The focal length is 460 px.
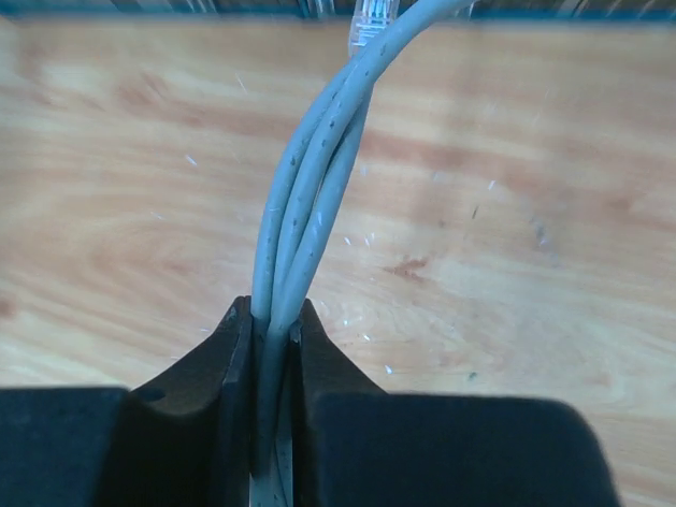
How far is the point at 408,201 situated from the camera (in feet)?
0.841

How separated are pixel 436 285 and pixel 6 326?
27.1cm

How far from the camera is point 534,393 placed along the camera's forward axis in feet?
0.810

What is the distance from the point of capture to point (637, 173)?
24.5 centimetres

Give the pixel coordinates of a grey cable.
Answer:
[306, 189]

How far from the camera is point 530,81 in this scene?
25.1 centimetres

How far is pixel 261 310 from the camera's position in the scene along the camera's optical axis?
0.118 meters

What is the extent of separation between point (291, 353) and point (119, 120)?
0.233 m

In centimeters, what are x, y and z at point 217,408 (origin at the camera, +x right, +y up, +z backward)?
(-1.8, -2.3, -6.8)

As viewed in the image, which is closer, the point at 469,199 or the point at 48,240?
the point at 469,199

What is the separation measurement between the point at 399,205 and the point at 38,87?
0.245 meters

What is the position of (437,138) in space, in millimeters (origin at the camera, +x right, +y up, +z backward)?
(54, 63, -256)

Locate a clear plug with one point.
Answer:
[371, 15]

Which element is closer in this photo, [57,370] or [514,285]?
[514,285]

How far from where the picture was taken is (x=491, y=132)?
25.3 cm

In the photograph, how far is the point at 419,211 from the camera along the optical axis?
10.07 inches

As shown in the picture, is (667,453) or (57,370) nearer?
(667,453)

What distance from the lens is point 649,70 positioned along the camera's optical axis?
0.245 m

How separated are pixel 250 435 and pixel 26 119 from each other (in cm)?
28.6
